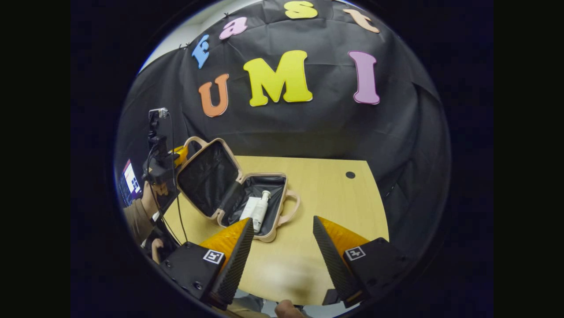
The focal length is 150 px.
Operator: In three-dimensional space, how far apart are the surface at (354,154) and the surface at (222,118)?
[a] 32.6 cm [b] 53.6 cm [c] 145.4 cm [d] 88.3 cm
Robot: d
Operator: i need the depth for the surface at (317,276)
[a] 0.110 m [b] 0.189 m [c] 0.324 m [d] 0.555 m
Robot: c
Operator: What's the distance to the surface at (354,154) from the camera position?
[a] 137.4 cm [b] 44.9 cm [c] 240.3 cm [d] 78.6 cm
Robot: d
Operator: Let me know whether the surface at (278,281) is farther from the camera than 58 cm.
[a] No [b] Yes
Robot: a
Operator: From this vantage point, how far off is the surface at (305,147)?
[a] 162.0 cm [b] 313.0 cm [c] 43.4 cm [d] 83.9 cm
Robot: d
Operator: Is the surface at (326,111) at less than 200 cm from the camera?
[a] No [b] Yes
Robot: b
